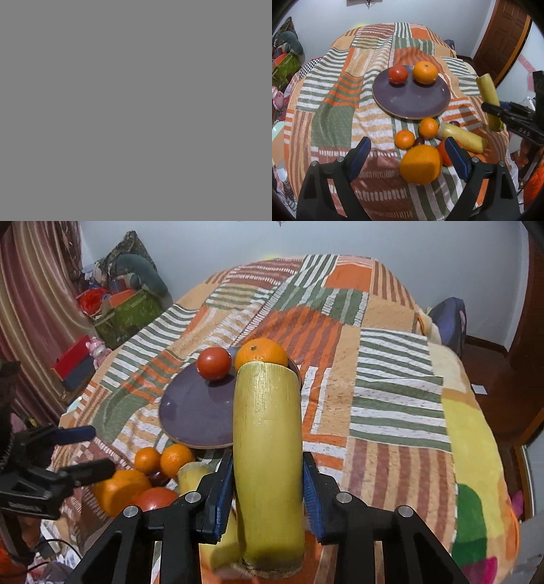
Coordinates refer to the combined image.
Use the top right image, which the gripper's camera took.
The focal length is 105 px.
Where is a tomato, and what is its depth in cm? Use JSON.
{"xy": [398, 74], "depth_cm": 23.4}
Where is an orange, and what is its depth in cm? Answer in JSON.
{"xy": [425, 72], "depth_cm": 24.1}
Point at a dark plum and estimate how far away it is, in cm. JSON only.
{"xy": [419, 140], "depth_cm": 17.2}
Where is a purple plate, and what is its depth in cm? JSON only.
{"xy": [411, 100], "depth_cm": 23.7}
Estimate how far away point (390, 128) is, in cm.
19.1
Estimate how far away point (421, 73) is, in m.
0.243
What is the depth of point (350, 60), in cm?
31.3
